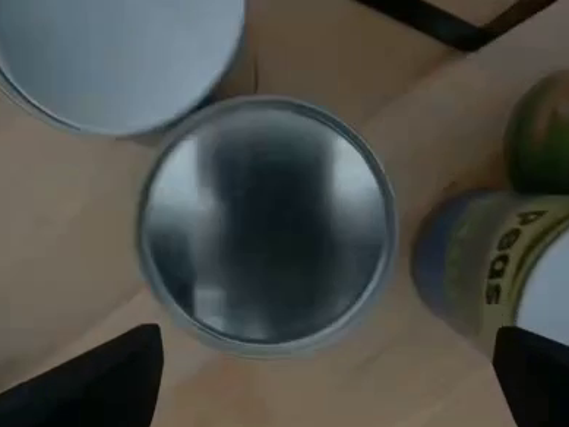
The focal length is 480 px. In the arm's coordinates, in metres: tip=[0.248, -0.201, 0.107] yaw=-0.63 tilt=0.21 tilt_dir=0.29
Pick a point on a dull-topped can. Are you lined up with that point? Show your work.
Dull-topped can: at (123, 56)
Where the gripper would land: (327, 332)
Gap right in the image ≈ -0.047 m
Gap up in the image ≈ 0.068 m
Image right, in the arm's axes = (cos(yaw), sin(yaw)) = (cos(-0.63), sin(-0.63)) = (0.808, -0.589)
Image up, in the arm's axes = (-sin(yaw), cos(yaw)) = (0.589, 0.808)
Move = gap right * image right + gap up * image up = -0.047 * (0.808, -0.589) + 0.068 * (0.589, 0.808) = (0.002, 0.083) m
Target = tip + move = (0.248, -0.201) + (0.002, 0.083) = (0.250, -0.118) m
Distance to move = sqrt(0.002^2 + 0.083^2) = 0.083 m
Lined up (within 0.02 m)? 0.083 >= 0.02, so no
